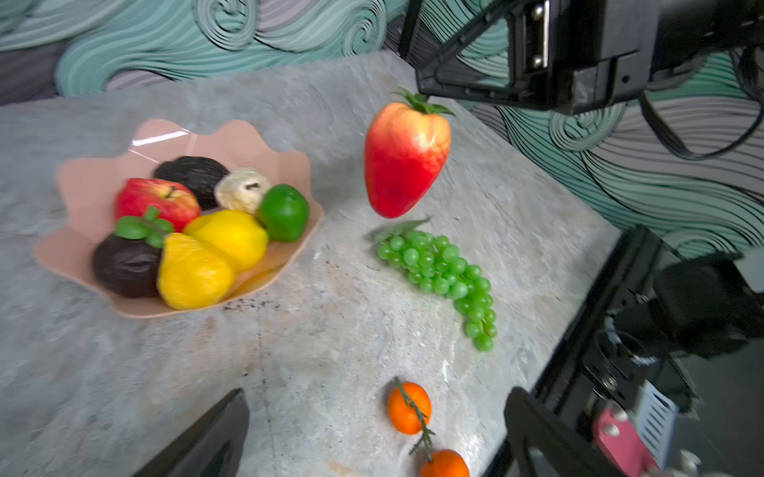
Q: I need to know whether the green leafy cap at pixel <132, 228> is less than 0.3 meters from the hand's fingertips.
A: Yes
